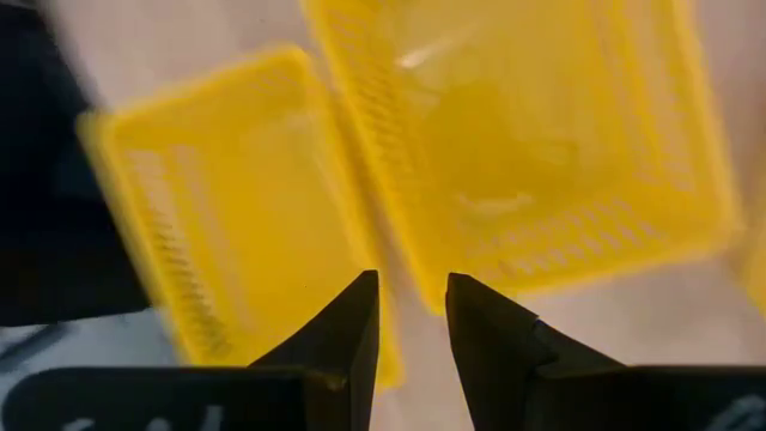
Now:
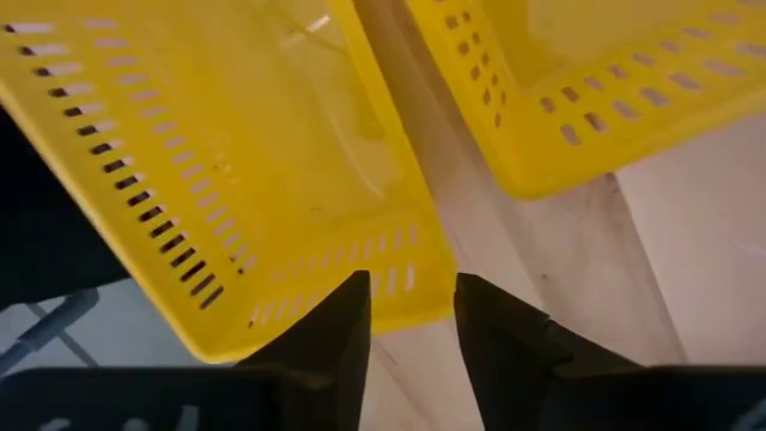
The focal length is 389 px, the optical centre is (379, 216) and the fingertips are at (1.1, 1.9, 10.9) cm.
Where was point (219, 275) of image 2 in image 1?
[225, 327]
